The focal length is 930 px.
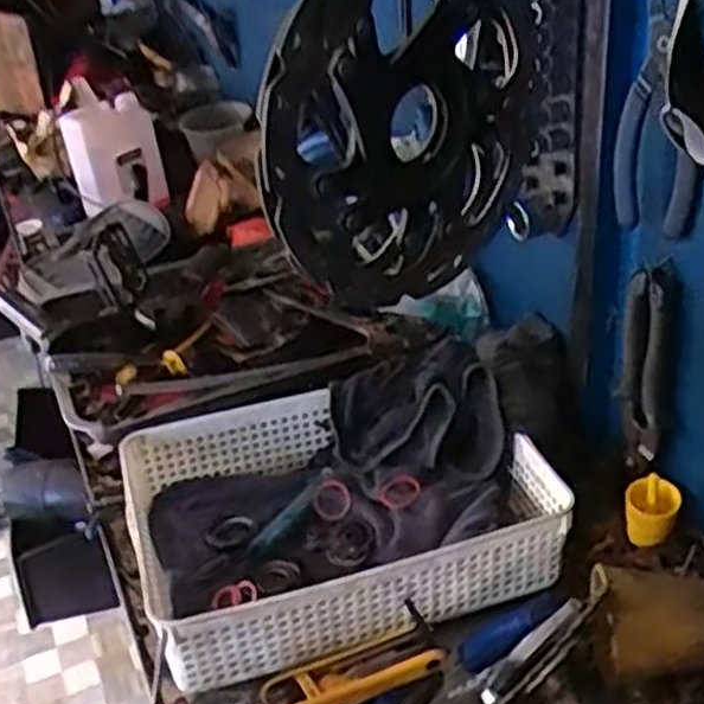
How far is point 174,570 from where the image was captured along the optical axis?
773 mm

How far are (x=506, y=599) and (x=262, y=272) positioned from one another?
1.410 ft

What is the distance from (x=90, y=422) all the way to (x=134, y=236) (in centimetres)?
31.0

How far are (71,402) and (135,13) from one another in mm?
1070

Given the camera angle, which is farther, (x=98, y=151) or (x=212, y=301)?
(x=98, y=151)

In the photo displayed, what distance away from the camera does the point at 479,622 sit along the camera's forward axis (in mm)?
712

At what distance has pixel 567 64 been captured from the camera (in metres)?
0.685

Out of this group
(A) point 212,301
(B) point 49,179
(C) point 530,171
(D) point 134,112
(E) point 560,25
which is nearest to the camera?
(E) point 560,25

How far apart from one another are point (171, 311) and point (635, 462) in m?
0.467

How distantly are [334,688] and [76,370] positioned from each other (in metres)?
0.421

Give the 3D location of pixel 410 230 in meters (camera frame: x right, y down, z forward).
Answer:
(0.026, -0.054, 0.421)

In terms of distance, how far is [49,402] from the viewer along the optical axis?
3.756 feet

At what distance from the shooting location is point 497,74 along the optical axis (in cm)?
41.5

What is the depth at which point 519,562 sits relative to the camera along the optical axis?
699mm

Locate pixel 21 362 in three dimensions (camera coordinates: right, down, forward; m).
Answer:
(-0.941, 0.030, 2.691)

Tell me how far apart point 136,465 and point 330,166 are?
497 millimetres

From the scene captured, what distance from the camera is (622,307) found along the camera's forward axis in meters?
0.727

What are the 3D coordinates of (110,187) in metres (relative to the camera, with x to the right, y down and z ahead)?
(-0.356, -0.242, 1.402)

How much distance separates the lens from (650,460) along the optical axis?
28.91 inches

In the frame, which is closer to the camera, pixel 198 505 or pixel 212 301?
pixel 198 505

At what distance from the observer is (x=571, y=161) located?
2.369 feet

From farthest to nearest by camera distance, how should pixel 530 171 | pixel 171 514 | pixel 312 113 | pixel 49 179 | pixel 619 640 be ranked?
pixel 49 179, pixel 171 514, pixel 530 171, pixel 619 640, pixel 312 113

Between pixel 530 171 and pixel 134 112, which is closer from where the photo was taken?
pixel 530 171
